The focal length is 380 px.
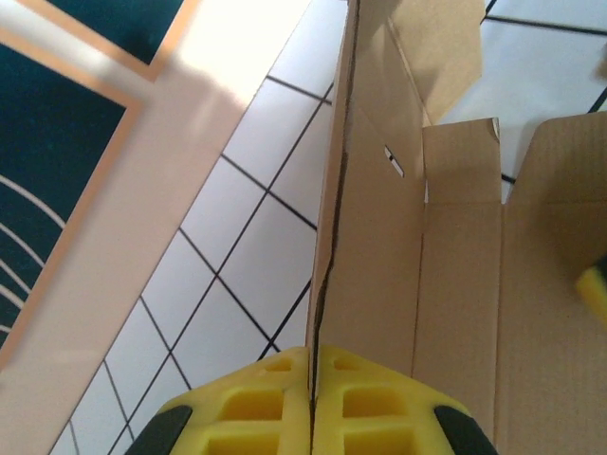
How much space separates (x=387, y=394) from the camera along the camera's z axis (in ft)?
0.23

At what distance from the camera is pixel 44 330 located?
1.328ft

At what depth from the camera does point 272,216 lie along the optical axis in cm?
35.1

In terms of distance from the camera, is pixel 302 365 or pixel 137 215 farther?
pixel 137 215

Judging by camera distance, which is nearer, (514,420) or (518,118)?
(514,420)

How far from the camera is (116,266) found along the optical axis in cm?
41.9

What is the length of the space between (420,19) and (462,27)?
4.1cm

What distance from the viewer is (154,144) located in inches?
14.82

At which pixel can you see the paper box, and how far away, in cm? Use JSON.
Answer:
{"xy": [455, 284], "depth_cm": 23.4}

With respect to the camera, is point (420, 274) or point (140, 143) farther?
point (140, 143)

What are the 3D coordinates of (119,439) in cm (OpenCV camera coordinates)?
(-20.1, 23.2, 41.0)

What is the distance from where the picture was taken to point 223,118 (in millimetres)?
407

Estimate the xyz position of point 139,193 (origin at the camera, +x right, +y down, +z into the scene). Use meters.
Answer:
(-0.170, -0.038, 0.393)

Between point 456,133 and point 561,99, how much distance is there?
0.203 ft

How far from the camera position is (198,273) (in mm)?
397

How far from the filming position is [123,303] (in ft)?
1.47

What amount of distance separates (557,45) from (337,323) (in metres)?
0.23

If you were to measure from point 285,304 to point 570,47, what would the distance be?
10.46 inches
